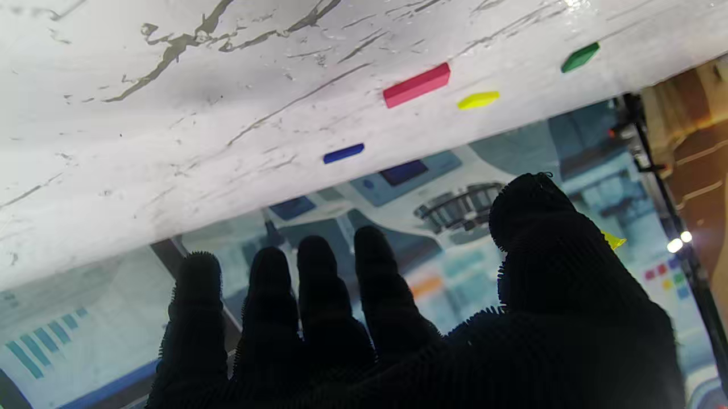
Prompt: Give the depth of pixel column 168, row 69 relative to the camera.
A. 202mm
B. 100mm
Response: B

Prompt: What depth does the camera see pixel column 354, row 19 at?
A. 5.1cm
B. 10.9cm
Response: B

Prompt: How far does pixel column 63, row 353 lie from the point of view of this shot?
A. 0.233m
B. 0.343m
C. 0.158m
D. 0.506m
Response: D

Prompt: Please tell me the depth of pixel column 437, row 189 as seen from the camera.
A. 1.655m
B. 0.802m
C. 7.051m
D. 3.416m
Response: B

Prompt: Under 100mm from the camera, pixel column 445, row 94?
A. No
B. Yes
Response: A

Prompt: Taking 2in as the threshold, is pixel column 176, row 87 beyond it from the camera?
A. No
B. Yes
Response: B

